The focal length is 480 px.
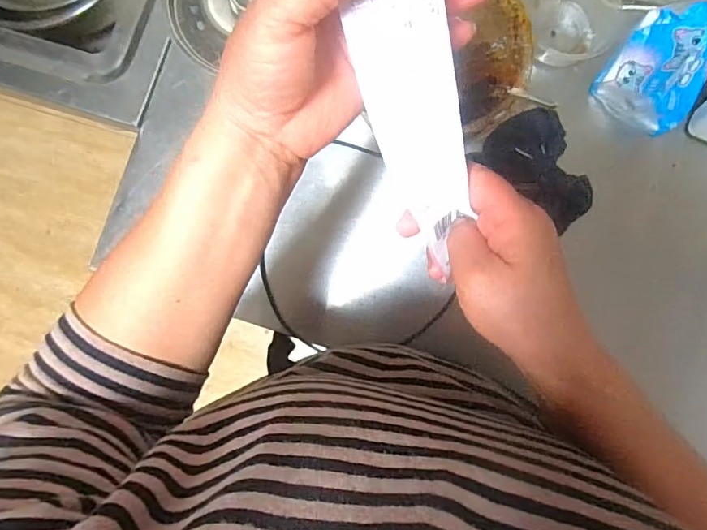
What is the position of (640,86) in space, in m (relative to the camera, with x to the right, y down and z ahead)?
(0.306, -0.190, 0.474)

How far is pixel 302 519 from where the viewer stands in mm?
187

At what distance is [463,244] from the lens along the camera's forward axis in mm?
251

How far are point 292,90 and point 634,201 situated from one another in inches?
19.68

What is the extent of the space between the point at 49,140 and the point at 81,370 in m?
1.48

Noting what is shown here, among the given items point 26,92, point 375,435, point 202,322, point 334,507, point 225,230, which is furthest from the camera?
point 26,92

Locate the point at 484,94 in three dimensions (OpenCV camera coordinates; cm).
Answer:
(12.7, -16.5, 43.9)

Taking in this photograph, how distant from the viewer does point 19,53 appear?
606mm

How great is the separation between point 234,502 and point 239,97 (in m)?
0.17

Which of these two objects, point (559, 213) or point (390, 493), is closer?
point (390, 493)

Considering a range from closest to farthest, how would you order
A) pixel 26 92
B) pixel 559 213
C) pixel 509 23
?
pixel 509 23
pixel 559 213
pixel 26 92

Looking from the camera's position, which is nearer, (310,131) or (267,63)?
(267,63)

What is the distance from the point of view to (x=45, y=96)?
599mm

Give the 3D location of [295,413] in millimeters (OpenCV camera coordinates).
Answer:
(-27, 70, 235)

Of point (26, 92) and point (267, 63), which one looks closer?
point (267, 63)

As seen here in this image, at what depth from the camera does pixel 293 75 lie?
8.33 inches

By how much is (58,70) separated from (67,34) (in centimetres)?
33.8

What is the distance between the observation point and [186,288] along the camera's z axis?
0.26 meters

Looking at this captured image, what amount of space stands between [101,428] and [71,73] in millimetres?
504

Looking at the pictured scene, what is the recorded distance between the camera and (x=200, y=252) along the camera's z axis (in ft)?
0.84

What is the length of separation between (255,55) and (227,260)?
0.358 feet

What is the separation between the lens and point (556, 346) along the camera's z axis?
0.23m

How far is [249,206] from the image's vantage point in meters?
0.25
